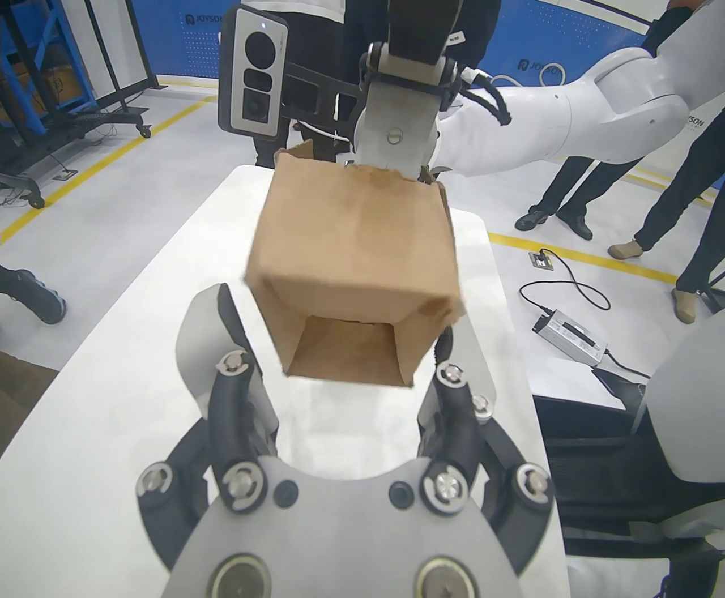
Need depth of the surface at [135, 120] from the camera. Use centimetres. 188.7
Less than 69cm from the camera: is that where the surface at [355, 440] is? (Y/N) Y.
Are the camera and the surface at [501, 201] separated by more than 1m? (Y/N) Y.
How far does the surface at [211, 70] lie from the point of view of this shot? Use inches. 102.3
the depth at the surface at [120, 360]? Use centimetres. 32.0
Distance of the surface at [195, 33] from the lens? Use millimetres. 2354
